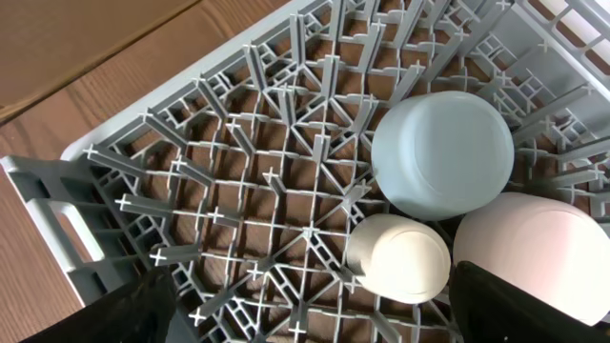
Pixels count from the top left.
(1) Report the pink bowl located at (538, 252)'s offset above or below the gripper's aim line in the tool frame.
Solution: Move the gripper 8.6 cm down.
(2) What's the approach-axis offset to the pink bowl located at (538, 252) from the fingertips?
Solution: Around 11.3 cm to go.
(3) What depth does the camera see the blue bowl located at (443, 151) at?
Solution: About 24.7 cm.
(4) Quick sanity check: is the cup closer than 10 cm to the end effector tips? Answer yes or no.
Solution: No
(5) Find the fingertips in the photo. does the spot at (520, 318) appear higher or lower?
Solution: In the photo, the spot at (520, 318) appears lower than the fingertips.
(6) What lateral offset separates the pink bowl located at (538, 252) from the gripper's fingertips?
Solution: Best guess: 17.8 cm right.
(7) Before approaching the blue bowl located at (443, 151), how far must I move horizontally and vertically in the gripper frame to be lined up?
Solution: Go 11.0 cm right and 2.2 cm down.
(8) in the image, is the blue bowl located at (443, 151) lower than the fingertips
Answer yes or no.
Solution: No.
